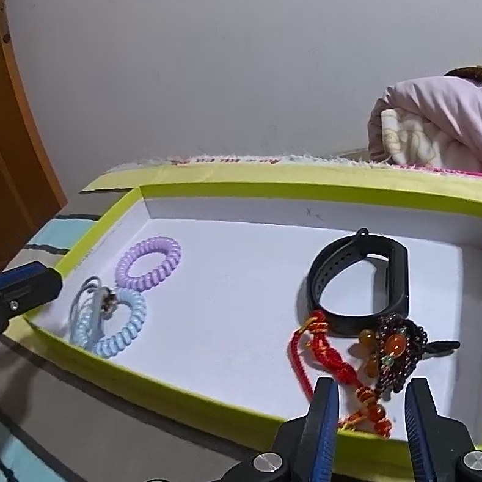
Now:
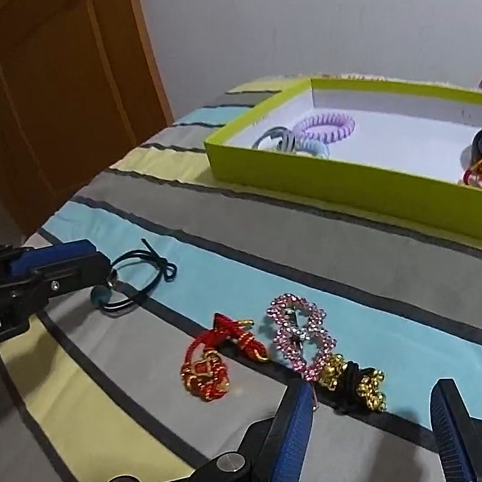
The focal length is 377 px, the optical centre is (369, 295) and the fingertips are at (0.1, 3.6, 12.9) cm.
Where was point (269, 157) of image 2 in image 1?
[71, 347]
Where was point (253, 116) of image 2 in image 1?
[86, 245]
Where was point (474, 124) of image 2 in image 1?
[324, 227]
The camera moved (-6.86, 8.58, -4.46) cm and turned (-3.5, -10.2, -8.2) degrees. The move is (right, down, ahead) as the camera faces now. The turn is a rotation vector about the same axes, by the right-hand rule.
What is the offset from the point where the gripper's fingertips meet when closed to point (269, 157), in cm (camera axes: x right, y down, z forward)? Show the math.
In image 1: (71, 347)
Lens distortion: too large to triangulate
Estimated depth ≈ 22.5 cm
Right of the camera ≈ -6.4 cm
Down from the camera ≈ -8.9 cm
From the fingertips = (right, down, depth) - fingertips = (-6.4, -8.9, 22.5) - (0.1, 3.6, 12.9) = (-6.5, -12.5, 9.6) cm
Is that point where the fingertips would close? no
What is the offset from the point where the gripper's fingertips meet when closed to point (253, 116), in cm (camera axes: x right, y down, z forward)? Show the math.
In image 1: (86, 245)
Lens distortion: too large to triangulate
Estimated depth ≈ 28.7 cm
Right of the camera ≈ -9.9 cm
Down from the camera ≈ -15.5 cm
From the fingertips = (right, down, depth) - fingertips = (-9.9, -15.5, 28.7) - (0.1, 3.6, 12.9) = (-10.0, -19.1, 15.8) cm
Is that point where the fingertips would close? no
